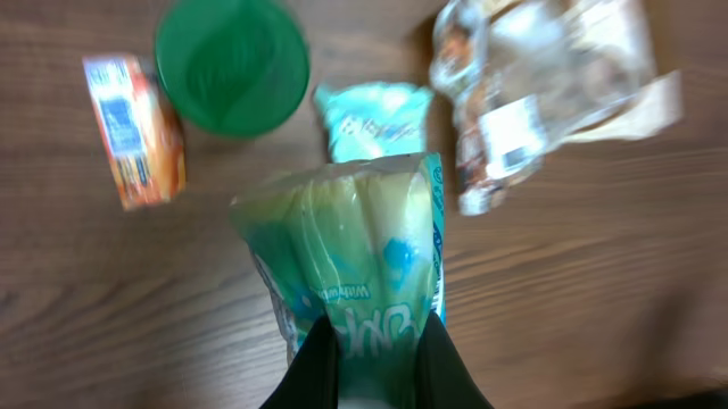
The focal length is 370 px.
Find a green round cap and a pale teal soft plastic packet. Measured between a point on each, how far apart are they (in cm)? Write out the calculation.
Green round cap: pixel (231, 52), depth ≈ 15.7 cm
Pale teal soft plastic packet: pixel (375, 113), depth ≈ 24.6 cm
Gap across the image ≈ 6.4 cm
Depth gap = 24.6 − 15.7 = 8.9 cm
Straight-line distance = √(gap across the image² + depth gap²) = √(6.4² + 8.9²) = 11.0 cm
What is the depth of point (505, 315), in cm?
33.4
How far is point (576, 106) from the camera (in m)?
0.279
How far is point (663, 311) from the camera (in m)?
0.386
